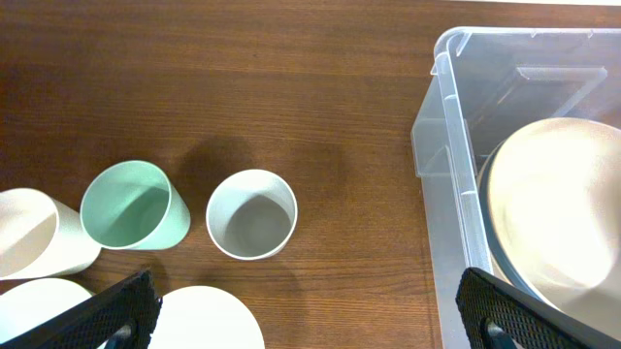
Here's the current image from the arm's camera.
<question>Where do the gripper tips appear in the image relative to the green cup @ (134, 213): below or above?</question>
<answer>below</answer>
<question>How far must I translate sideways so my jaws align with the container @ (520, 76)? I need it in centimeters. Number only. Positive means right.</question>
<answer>+20.3</answer>
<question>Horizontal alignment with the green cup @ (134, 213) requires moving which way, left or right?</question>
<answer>left</answer>
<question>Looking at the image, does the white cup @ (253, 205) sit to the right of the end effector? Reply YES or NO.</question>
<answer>NO</answer>
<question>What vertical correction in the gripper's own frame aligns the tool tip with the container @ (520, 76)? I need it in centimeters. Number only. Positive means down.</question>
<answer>-2.5</answer>
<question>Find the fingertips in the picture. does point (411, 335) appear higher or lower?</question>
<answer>lower</answer>
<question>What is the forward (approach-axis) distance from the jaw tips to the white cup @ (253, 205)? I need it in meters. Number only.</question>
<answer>0.226</answer>
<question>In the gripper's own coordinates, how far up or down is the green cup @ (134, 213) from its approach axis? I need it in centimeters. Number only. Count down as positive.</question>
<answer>+10.9</answer>
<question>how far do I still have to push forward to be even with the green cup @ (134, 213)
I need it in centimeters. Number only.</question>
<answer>20.6</answer>
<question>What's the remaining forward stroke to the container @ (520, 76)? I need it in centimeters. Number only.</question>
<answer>24.6</answer>
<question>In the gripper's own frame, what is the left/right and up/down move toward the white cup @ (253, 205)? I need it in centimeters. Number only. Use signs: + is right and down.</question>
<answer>(-6.4, +11.0)</answer>
